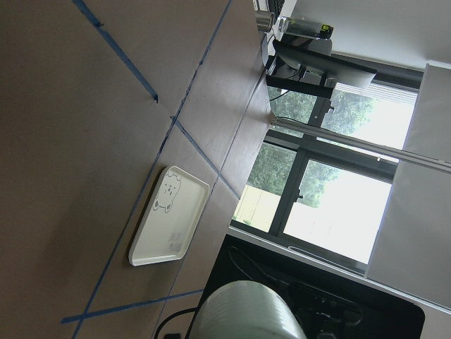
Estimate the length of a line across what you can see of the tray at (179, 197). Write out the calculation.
True size ≈ 22.2 cm
Edges: (153, 262), (188, 174)
Apparent size = √((188 − 153)² + (262 − 174)²) = 95 px
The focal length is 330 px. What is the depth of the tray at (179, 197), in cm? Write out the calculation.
Depth = focal length × true size / apparent size = 330 × 22.2 / 95 = 77.1 cm
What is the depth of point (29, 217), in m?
0.394
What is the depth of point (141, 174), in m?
0.603
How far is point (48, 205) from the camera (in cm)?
41.7
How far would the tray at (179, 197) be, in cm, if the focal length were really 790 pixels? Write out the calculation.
Depth = focal length × true size / apparent size = 790 × 22.2 / 95 = 184.6 cm
